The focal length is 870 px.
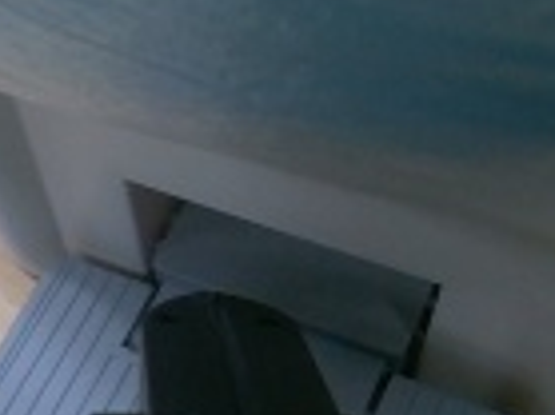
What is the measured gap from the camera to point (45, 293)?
0.10 metres

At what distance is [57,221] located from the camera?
0.10 meters

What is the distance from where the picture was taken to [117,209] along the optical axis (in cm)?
11.0

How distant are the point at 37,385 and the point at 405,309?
4.0cm

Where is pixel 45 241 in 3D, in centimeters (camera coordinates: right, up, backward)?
(-3.0, -0.4, -10.9)

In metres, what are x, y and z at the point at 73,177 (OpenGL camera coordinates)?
(-0.026, 0.004, -0.108)

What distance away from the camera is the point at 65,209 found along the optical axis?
0.361 ft

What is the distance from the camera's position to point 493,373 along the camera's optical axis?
0.10m

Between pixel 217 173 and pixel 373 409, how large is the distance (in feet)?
0.10

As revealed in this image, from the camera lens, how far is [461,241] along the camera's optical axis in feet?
0.28

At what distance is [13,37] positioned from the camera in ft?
0.20

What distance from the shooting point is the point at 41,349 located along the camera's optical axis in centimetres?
9.2

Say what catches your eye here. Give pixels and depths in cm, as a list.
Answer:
- grey ribbed pedal (49,397): 8.9 cm

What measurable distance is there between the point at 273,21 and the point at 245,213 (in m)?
0.05

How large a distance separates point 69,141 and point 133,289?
1.9 centimetres
